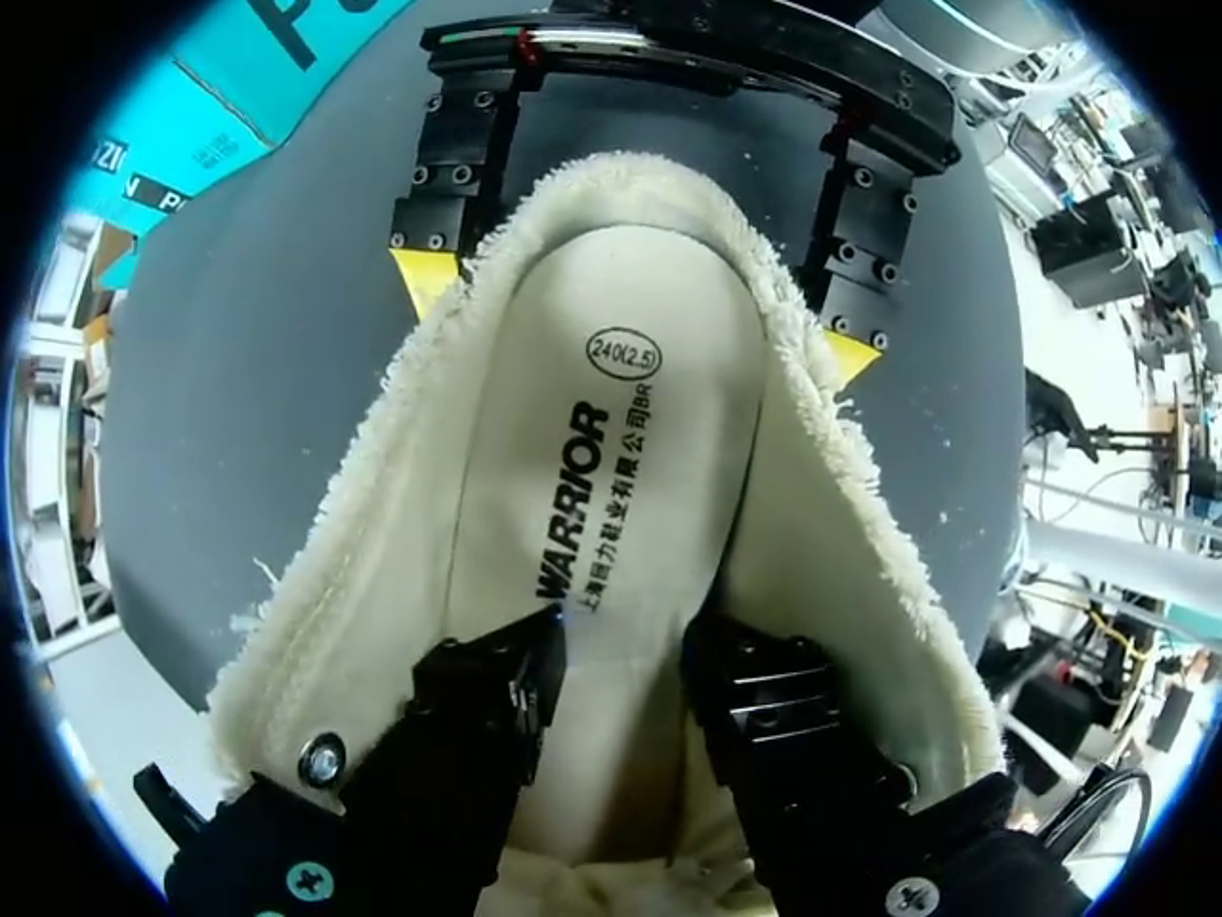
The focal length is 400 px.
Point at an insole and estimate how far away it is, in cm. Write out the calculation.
Location: (613, 438)
Edge pixels: (461, 515), (717, 566)
Size in the image = sqrt((717 - 461)**2 + (566 - 515)**2) = 261 px
Real size ~ 6.7 cm
Distance from the camera = focal length * real size / size in the image = 400 * 6.7 / 261 = 10.3 cm
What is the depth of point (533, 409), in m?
0.10
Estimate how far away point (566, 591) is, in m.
0.10
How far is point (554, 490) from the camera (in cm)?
9.8
